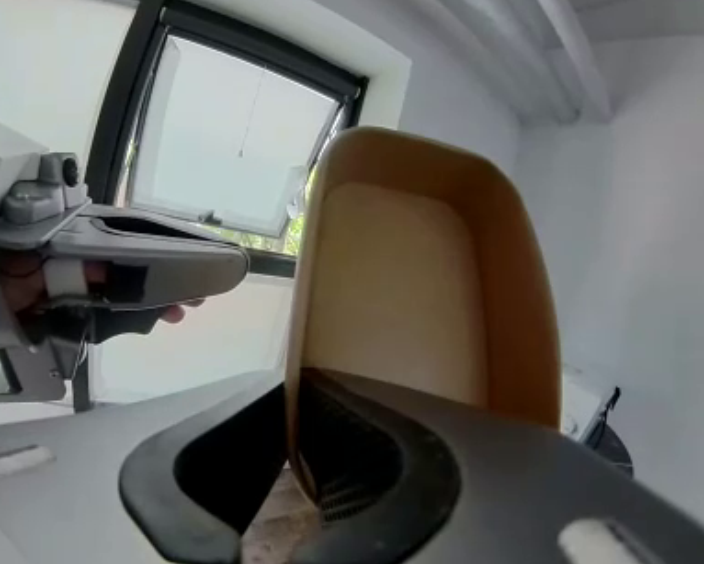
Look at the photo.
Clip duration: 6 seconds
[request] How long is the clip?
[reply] The clip is 6 seconds long.
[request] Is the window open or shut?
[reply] Tilted open
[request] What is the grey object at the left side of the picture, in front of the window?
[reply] It is another gripper device, with a hand partly visible behind it.
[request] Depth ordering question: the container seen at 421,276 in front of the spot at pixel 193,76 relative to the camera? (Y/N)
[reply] Y
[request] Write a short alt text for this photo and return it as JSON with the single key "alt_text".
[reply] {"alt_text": "A dark gripper holds a tan container by its edge in a white room, with another gripper device at the left."}
